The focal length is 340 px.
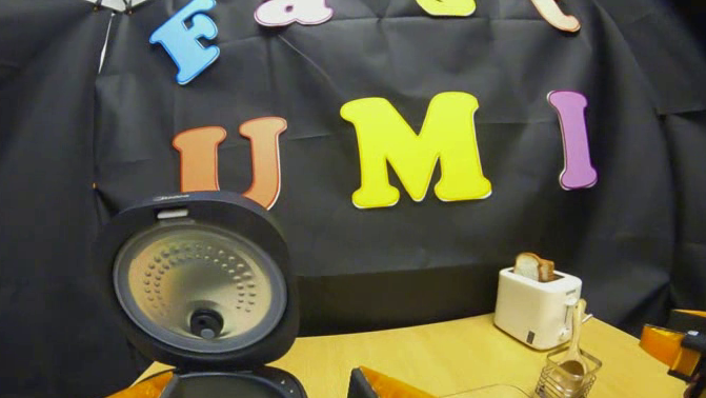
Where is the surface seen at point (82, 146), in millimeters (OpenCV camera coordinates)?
(-784, -211, 749)

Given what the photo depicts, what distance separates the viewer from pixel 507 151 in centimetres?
74.9

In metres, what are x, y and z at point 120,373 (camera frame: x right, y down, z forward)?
(-0.685, 0.606, 0.704)

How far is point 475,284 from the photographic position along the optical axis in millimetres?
781

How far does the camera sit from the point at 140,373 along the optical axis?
0.764m

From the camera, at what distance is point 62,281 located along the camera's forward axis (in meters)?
0.622

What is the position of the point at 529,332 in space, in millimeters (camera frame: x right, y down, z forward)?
(387, 285, 575)

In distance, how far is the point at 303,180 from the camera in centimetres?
80.2

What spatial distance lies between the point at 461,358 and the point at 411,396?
1.917 ft

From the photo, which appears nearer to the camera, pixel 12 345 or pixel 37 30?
pixel 12 345

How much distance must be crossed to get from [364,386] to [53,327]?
953 millimetres

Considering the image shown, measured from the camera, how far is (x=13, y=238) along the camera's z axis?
1.680ft

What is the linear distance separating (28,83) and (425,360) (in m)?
1.317

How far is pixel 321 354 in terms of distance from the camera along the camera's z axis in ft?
2.172

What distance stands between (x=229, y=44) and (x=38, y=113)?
0.614 meters

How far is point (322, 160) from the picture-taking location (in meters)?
0.801

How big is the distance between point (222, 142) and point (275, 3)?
52.0cm

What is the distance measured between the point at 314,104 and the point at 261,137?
164mm

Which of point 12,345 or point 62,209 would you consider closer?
point 12,345

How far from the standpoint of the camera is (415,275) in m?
0.780
